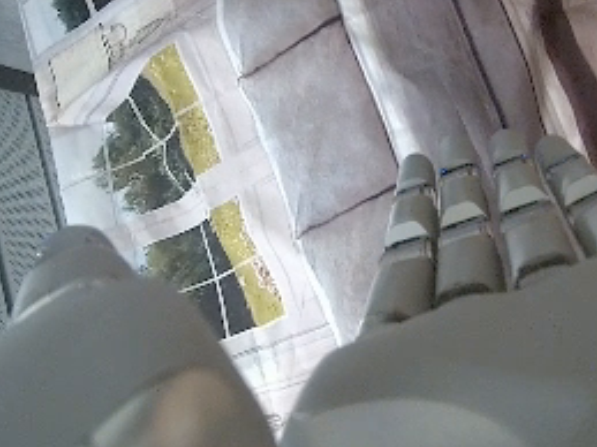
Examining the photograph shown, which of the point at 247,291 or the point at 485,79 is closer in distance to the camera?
the point at 485,79

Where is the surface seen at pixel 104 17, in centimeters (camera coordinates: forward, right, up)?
(82.0, -27.6, 28.3)

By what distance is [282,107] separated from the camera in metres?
0.603

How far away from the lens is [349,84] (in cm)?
56.0

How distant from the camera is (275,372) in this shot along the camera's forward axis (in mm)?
668

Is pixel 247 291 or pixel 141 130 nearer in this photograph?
pixel 247 291

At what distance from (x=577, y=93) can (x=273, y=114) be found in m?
0.343

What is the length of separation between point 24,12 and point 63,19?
0.252 feet

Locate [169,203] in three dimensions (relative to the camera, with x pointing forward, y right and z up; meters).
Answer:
(0.771, -0.170, 0.028)

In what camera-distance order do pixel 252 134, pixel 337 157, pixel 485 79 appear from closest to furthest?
pixel 485 79 < pixel 337 157 < pixel 252 134

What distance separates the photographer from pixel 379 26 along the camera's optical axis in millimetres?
539

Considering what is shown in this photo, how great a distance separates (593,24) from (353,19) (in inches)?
10.29

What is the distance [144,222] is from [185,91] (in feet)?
0.663

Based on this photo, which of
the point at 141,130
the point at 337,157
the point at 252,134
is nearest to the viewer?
the point at 337,157

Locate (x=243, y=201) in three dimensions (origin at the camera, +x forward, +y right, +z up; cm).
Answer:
(64.5, -6.1, 2.6)

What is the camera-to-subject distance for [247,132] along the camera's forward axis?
629 mm

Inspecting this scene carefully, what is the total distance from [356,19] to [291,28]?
3.04 inches

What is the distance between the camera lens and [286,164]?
608mm

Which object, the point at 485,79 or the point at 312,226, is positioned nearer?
the point at 485,79

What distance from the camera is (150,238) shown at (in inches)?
30.58

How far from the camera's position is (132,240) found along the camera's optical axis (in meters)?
0.787

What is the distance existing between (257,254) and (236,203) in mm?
62

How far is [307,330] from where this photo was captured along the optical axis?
0.615 meters
